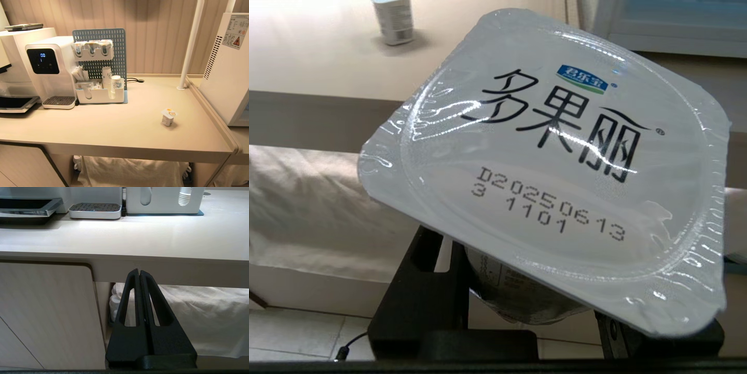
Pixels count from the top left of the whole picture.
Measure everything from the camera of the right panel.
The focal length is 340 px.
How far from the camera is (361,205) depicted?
0.747 metres

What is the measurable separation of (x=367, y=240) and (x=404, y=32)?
0.500m

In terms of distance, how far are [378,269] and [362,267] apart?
41mm

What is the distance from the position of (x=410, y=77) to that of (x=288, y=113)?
160 mm

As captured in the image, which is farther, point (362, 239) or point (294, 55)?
point (362, 239)

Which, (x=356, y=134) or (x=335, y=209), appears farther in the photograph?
(x=335, y=209)

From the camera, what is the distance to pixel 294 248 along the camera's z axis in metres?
0.812

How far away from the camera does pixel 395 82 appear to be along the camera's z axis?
1.361ft

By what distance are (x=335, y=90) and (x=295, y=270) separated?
0.639 metres

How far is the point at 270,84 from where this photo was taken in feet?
1.340

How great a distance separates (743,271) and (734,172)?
498mm

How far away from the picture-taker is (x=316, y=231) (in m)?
0.803

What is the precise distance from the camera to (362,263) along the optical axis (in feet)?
2.605

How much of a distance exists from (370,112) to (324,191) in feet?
1.404

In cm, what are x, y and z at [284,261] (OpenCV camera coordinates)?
(-51.2, 17.8, 80.3)

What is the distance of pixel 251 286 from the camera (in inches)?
38.48

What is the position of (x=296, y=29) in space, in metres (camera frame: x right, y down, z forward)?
(-0.301, -0.237, 0.503)

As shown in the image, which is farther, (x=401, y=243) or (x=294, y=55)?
(x=401, y=243)

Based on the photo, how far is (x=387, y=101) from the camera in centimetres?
39.3

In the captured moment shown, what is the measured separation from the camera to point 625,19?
1.379ft

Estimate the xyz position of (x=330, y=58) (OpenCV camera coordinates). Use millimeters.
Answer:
(-223, -170, 448)
